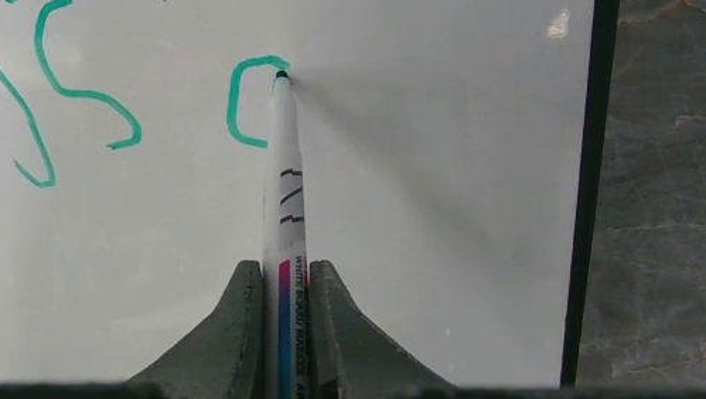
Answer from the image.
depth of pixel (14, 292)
That's 26.9 cm.
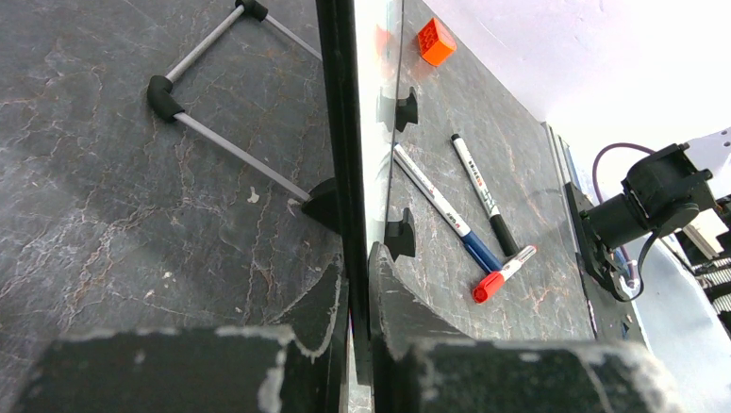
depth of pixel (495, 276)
That's 32.4 cm.
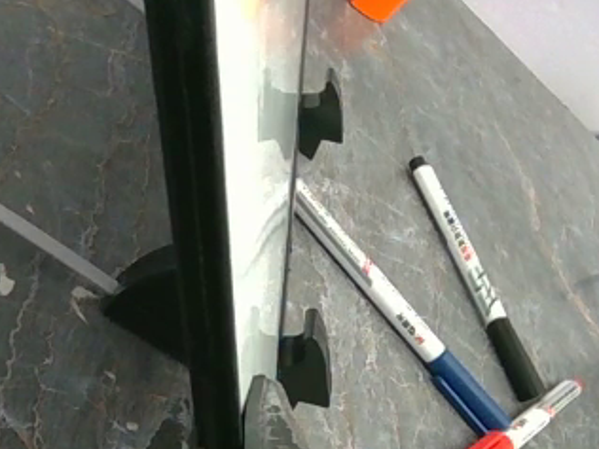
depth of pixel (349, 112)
That's 44.1 cm.
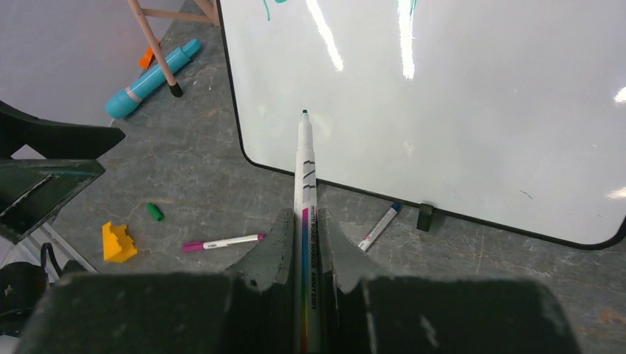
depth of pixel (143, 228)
That's 53.9 cm.
